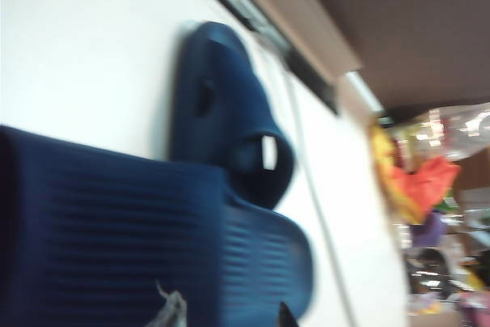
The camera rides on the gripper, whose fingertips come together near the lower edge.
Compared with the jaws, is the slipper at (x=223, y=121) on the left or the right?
left

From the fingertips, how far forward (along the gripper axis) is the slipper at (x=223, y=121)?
~19.4 cm

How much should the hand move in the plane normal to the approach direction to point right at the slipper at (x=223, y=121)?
left: 2.4 cm and down: 2.3 cm

